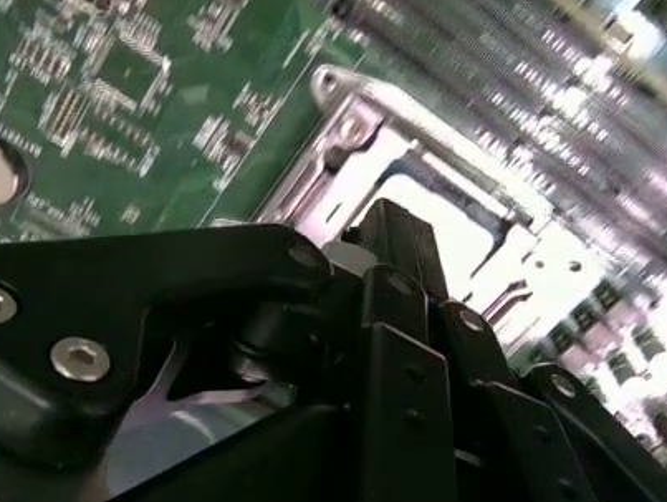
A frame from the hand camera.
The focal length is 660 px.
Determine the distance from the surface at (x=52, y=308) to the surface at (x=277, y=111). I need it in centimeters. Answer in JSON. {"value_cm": 11.8}
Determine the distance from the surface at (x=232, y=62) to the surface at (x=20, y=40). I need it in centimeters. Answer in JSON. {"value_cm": 5.8}
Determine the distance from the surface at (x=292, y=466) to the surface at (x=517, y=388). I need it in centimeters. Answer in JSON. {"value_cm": 5.0}
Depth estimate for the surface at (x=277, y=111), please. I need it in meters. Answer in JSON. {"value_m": 0.187}
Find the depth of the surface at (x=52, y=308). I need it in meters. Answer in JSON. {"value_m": 0.080}
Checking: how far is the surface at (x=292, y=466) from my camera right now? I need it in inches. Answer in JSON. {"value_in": 3.1}
